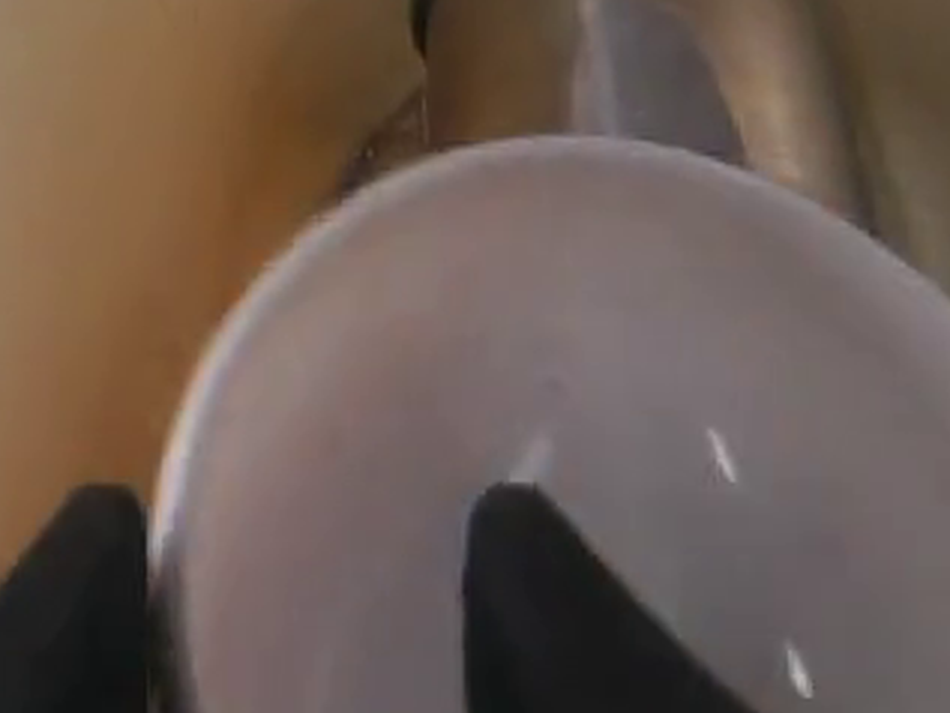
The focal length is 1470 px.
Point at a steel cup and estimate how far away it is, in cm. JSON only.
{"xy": [639, 31], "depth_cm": 26.7}
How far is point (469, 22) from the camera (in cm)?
28.6
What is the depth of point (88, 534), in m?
0.105
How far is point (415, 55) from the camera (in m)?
0.322
